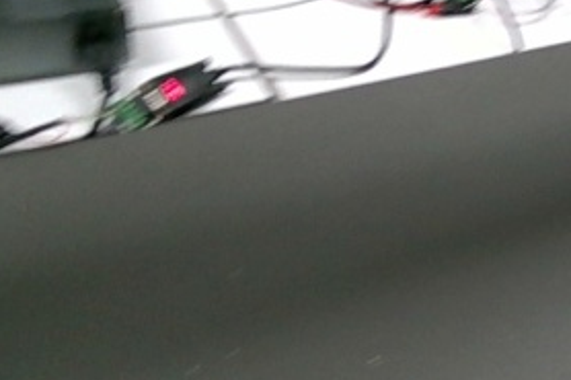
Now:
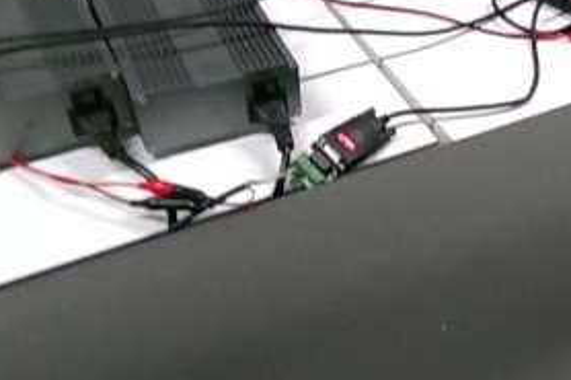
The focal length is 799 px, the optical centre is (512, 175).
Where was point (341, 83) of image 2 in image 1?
[184, 33]
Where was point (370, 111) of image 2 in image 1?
[203, 63]
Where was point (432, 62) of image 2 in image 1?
[280, 22]
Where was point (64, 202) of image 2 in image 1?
out of view
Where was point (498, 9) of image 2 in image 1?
out of view
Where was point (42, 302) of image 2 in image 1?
out of view
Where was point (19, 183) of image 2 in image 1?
out of view
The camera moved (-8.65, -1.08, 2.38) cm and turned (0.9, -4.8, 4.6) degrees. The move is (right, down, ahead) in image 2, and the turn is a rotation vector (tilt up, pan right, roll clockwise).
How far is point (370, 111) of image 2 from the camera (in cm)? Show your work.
Same point in image 1: (203, 63)
Lens distortion: small
Corrected for the turn = (203, 63) rotated by (-0.9, 4.8, -4.6) degrees = (271, 100)
Shift in x = 271 - 370 = -99 px
Pixels from centre = 271 - 512 = -241 px
Depth = (focal length · move right - pixels from centre · move ahead) / shift = (799 · (-8.65) - (-241) · 2.38) / (-99) = (-6911.35 - (-573.58)) / (-99) = -6337.77 / (-99) = 64.0 cm
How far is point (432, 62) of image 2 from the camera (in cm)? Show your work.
Same point in image 1: (280, 22)
Lens distortion: small
Corrected for the turn = (280, 22) rotated by (-0.9, 4.8, -4.6) degrees = (341, 54)
Shift in x = 341 - 432 = -91 px
Pixels from centre = 341 - 512 = -171 px
Depth = (focal length · move right - pixels from centre · move ahead) / shift = (799 · (-8.65) - (-171) · 2.38) / (-91) = (-6911.35 - (-406.98)) / (-91) = -6504.37 / (-91) = 71.5 cm
